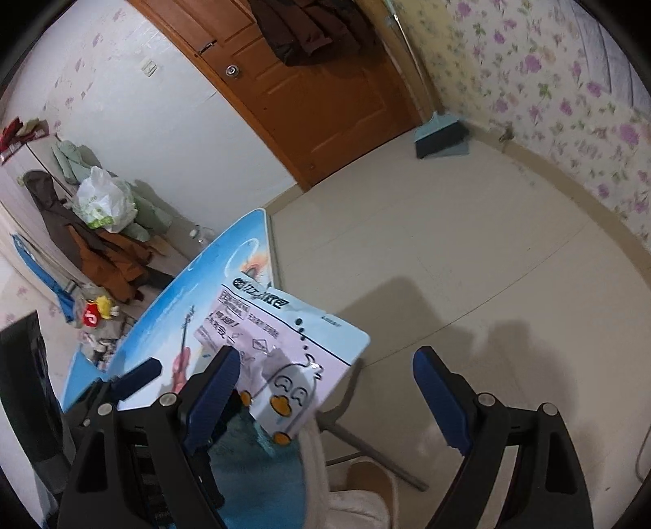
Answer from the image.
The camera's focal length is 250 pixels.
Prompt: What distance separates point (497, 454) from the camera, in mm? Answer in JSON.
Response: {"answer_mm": 42}

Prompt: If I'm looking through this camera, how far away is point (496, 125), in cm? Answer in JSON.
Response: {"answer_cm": 75.7}

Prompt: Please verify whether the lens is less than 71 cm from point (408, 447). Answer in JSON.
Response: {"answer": true}

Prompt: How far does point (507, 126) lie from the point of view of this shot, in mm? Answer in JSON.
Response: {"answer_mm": 689}

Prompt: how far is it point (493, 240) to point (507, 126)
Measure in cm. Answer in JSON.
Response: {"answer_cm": 55.8}

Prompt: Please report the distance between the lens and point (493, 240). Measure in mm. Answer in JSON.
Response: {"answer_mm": 678}

